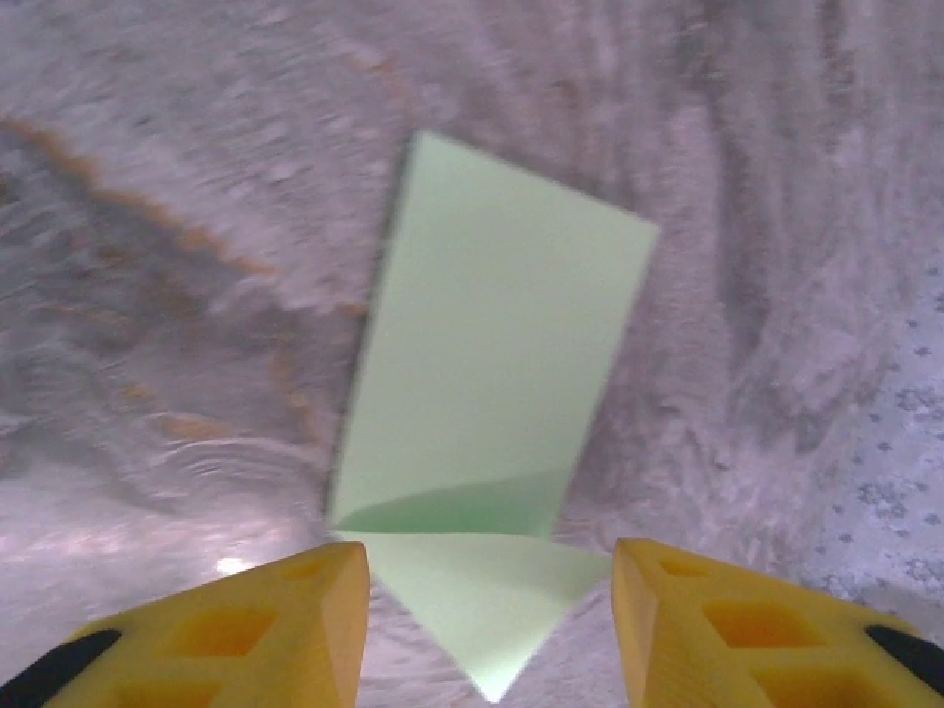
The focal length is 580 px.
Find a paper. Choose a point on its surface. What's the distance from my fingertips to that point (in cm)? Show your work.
Where the fingertips would meet: pixel (487, 572), depth ≈ 9.3 cm
Paper: pixel (512, 276), depth ≈ 17.0 cm
Forward = object depth - fingertip depth = 17.0 - 9.3 = 7.7 cm
Right of the fingertips ≈ 0.8 cm
Down from the fingertips ≈ -5.8 cm
Straight-line distance = √(forward² + right² + down²) = √(7.7² + 0.8² + (-5.8)²) = 9.7 cm
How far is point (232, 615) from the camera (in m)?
0.071
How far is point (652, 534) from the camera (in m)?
0.303
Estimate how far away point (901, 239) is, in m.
0.480
